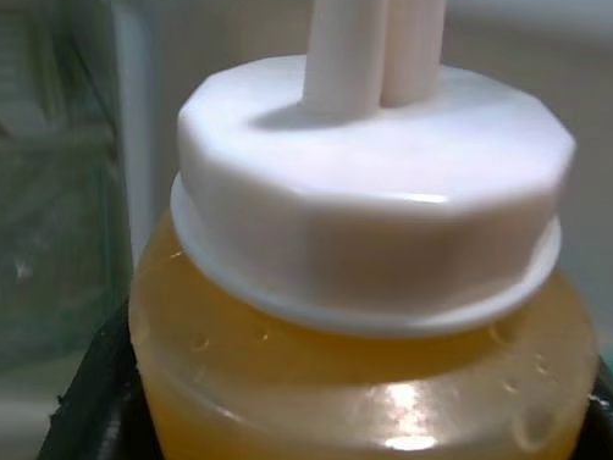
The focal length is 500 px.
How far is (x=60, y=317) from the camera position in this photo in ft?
1.35

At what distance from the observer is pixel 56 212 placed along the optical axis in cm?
35.7

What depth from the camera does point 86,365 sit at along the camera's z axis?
0.210 feet

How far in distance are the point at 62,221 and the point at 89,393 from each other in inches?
13.47

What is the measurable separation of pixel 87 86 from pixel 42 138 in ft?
0.15

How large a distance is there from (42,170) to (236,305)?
323 millimetres

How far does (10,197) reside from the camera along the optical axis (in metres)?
0.33

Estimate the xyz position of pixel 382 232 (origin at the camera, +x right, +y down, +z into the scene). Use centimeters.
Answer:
(1.0, 0.0, 6.7)

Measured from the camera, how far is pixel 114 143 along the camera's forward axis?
332mm

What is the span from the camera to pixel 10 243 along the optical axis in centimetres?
35.6

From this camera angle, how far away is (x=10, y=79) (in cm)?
29.9

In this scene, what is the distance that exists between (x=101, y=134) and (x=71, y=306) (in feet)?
0.53

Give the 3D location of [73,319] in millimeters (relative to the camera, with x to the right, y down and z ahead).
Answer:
(-197, 75, 418)

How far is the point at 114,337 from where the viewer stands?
6.5 centimetres

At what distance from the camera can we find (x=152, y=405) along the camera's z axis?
0.204 ft

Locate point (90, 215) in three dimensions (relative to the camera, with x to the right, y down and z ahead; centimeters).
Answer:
(-16.3, -1.1, 36.9)
